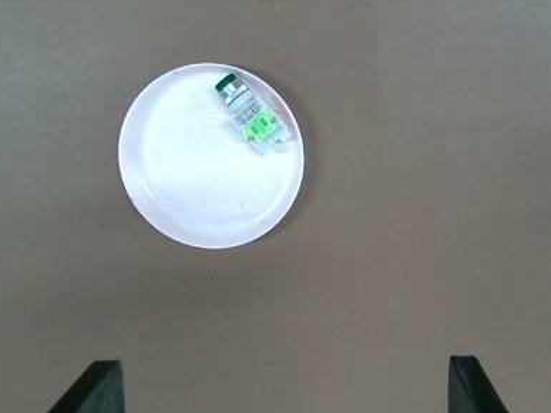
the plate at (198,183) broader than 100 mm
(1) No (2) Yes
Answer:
2
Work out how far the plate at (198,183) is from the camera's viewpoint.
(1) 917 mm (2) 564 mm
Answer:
2
